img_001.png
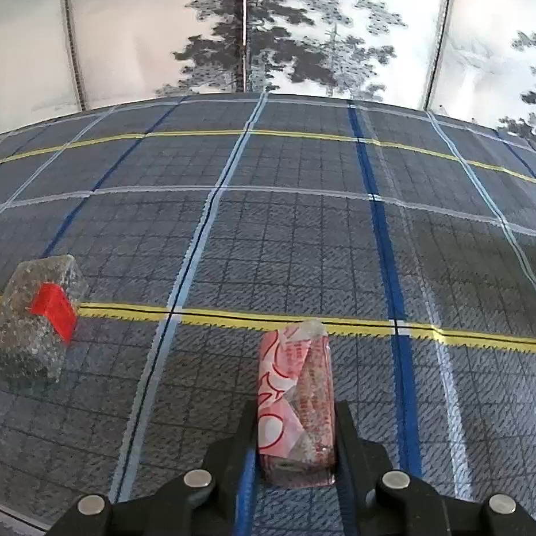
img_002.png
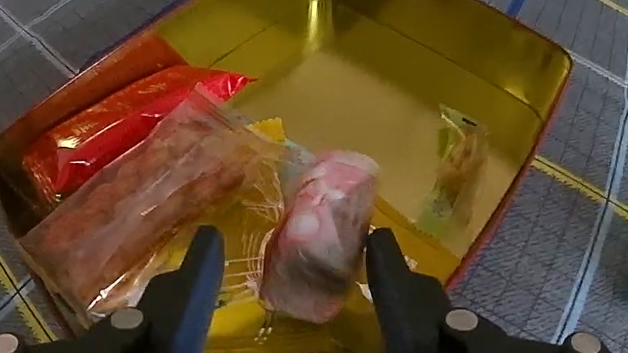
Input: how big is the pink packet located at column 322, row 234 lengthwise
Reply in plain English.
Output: The physical length of the pink packet located at column 322, row 234 comes to roughly 4.8 cm.
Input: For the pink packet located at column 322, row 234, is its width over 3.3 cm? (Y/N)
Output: N
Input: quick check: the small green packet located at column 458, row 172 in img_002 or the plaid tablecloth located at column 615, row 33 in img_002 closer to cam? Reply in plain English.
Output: The nearer to the camera, of the small green packet located at column 458, row 172 in img_002 and the plaid tablecloth located at column 615, row 33 in img_002, is the small green packet.
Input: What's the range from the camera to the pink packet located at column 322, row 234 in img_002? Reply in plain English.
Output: The camera is separated from the pink packet located at column 322, row 234 in img_002 by 10.4 cm.
